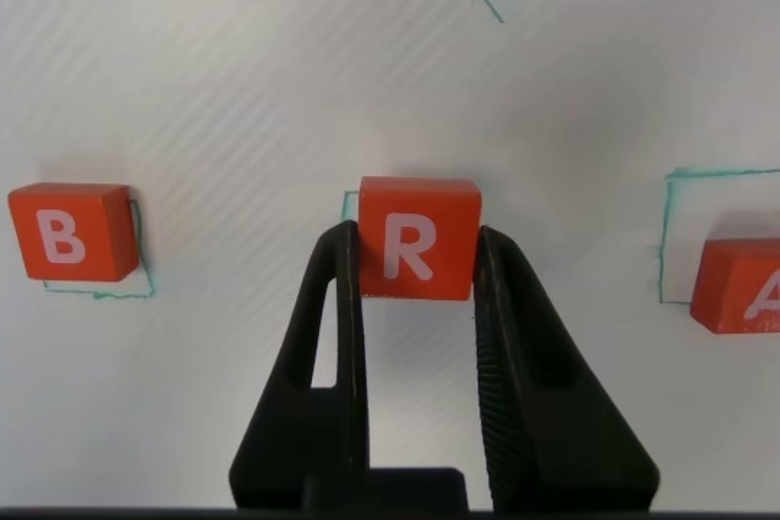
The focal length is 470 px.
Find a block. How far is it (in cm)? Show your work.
Pixel: (418, 211)
Endpoints: (360, 236), (476, 240)
Size in pixels = √((476 − 360)² + (240 − 236)²) = 116 px
True size ≈ 2.9 cm
Depth = focal length × true size / size in pixels = 470 × 2.9 / 116 = 11.8 cm
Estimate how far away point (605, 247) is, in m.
0.16
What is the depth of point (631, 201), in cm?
15.4
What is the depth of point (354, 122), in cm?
14.5
